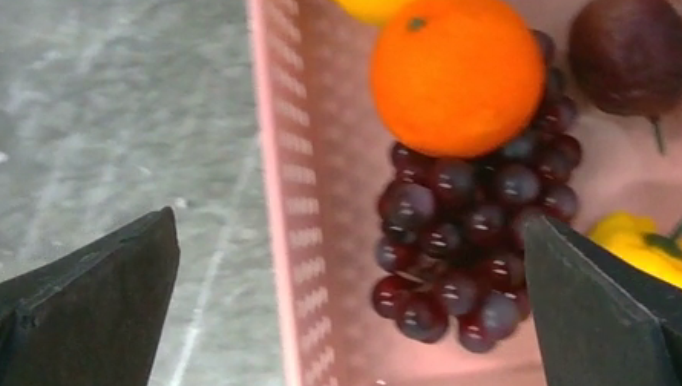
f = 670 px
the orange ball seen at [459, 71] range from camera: 27 cm.
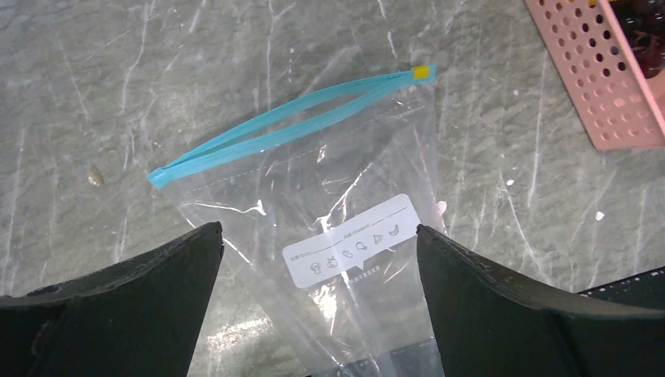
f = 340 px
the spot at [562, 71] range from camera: 35 cm.
